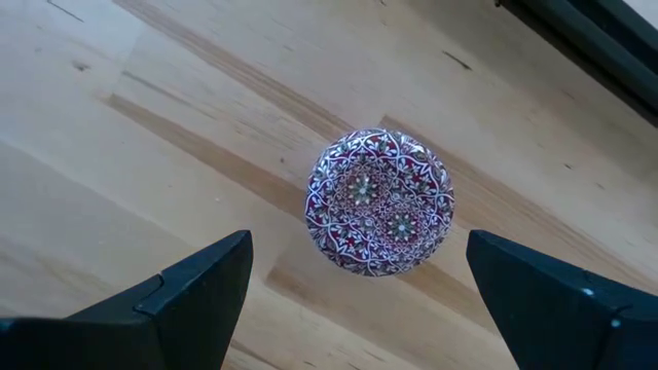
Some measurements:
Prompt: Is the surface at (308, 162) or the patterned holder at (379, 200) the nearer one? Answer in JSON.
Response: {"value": "patterned holder at (379, 200)"}

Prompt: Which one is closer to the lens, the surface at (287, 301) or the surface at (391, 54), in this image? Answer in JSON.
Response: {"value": "surface at (391, 54)"}

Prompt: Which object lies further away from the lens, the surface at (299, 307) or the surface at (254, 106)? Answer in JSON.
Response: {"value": "surface at (299, 307)"}

